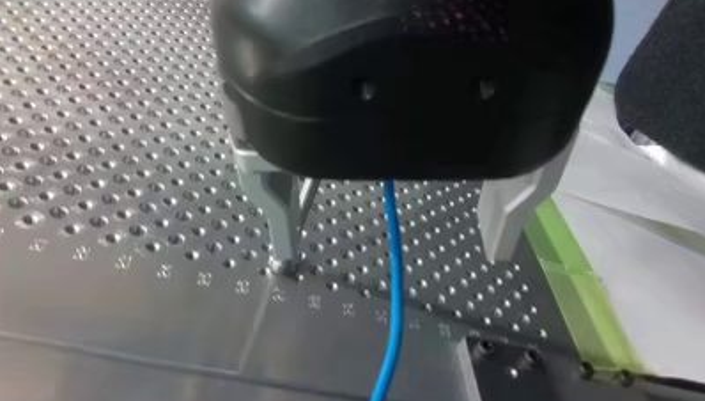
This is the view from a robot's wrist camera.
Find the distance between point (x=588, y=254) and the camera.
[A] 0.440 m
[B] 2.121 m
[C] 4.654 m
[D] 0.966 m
[A] 0.440 m
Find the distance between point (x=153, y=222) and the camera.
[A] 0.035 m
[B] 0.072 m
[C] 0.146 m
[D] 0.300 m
[D] 0.300 m
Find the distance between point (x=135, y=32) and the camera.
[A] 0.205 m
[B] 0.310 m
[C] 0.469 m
[C] 0.469 m
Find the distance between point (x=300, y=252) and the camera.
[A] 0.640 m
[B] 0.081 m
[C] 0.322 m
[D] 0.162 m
[C] 0.322 m
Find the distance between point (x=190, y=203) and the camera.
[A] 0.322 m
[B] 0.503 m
[A] 0.322 m
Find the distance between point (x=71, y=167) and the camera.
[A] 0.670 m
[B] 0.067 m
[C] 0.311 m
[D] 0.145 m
[C] 0.311 m
